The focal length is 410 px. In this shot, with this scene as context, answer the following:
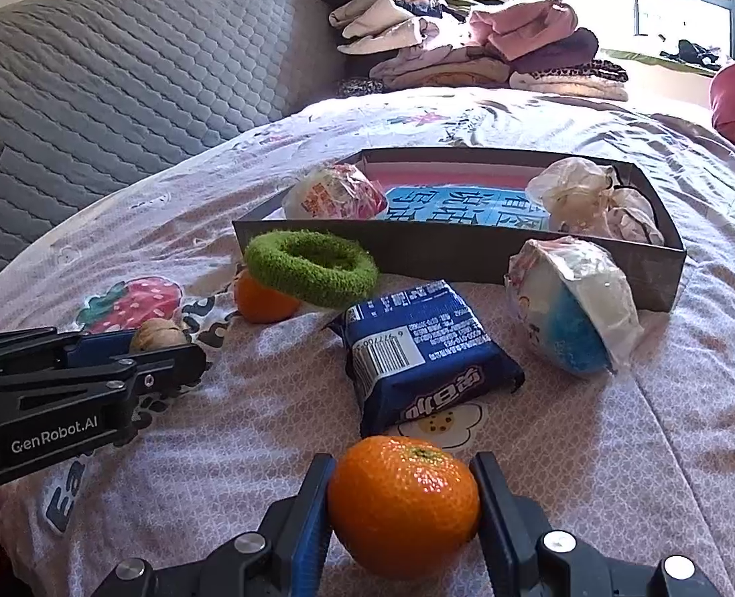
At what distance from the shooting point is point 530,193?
10.37 inches

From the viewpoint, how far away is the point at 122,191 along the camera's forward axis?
2.266 feet

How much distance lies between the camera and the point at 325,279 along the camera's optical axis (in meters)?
0.192

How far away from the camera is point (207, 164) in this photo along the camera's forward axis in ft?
2.238

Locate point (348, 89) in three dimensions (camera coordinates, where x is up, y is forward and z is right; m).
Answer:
(0.751, 1.338, -0.083)

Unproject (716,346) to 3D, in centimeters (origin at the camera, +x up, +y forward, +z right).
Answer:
(-1.7, 15.0, 17.4)

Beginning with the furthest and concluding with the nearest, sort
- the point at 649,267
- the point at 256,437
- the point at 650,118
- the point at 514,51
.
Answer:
the point at 514,51 → the point at 650,118 → the point at 649,267 → the point at 256,437

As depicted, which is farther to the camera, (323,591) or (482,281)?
(482,281)

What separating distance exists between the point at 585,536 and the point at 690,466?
5.2 centimetres

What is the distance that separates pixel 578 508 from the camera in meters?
0.110

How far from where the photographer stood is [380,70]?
131.5 cm

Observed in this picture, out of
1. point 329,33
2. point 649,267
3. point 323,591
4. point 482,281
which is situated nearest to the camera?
point 323,591

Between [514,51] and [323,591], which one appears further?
[514,51]

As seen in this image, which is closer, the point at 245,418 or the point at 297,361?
the point at 245,418

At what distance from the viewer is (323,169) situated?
30.0cm

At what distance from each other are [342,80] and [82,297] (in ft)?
4.444

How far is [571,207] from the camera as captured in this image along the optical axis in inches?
9.06

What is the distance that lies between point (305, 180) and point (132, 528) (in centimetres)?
25.2

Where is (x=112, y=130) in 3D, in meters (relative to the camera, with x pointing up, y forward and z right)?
(0.371, 0.698, -0.539)

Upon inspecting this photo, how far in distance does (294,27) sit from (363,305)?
4.542ft

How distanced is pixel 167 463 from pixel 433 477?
0.402 feet

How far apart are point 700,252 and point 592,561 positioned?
0.903 feet

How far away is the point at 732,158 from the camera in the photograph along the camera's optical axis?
1.346ft
